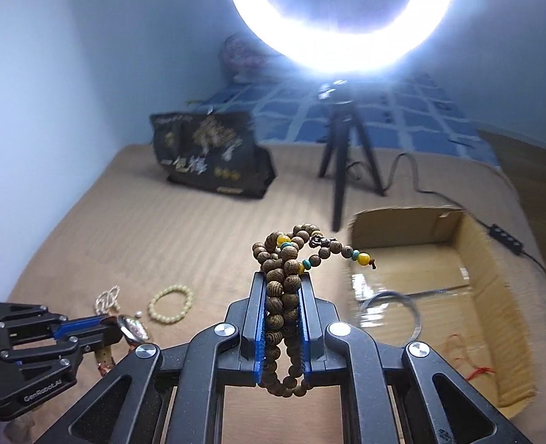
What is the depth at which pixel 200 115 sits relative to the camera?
37.8 cm

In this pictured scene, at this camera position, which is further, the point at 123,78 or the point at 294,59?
the point at 123,78

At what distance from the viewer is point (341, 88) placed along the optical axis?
28.8 cm

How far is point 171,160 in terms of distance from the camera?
466 millimetres

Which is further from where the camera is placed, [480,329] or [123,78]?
[123,78]

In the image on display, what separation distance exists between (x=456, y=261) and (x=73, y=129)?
81.7 cm

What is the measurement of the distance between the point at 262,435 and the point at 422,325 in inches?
7.97

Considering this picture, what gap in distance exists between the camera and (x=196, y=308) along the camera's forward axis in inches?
11.77

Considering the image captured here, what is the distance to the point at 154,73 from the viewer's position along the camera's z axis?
67.9 cm

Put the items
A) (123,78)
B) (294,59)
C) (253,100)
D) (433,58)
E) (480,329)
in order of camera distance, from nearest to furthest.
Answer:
(480,329) → (294,59) → (123,78) → (253,100) → (433,58)

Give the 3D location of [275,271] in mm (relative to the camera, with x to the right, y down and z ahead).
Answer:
(1, 21, 107)

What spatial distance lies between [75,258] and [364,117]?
0.784 metres

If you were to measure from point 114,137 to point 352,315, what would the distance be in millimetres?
724

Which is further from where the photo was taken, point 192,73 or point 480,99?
point 480,99

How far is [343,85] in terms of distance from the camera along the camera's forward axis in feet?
0.934

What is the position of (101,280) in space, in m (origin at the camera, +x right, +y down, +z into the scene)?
(-0.275, 0.096, 0.342)

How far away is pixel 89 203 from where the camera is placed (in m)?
0.502

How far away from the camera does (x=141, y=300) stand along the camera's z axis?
313 mm

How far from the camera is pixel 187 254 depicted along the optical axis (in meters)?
0.363

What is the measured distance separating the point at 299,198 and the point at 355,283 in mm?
183

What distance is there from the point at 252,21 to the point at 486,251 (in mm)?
403

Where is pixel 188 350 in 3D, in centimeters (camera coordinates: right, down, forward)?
(-2.6, 3.9, 6.9)

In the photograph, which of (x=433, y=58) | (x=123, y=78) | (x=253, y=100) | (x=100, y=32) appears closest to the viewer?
(x=100, y=32)
